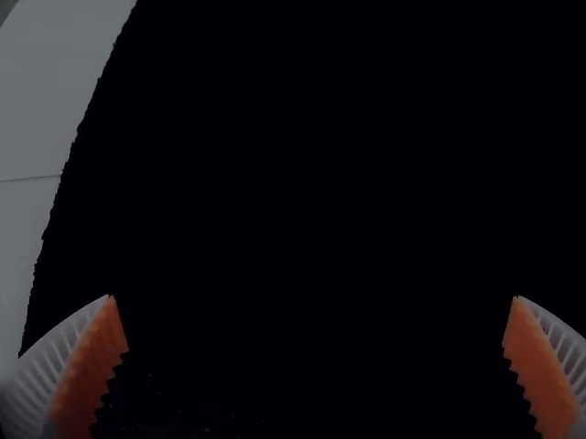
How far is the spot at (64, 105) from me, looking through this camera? The camera is 30.1 centimeters from the spot at (64, 105).
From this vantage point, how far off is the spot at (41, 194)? The spot at (41, 194) sits about 26.8 centimeters away.
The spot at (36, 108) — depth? Around 30.4 centimeters.
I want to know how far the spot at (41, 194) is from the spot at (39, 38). It comes to 18.4 centimeters.
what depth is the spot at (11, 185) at It's about 27.5 centimeters away.
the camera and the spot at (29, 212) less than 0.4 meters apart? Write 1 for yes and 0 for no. 1
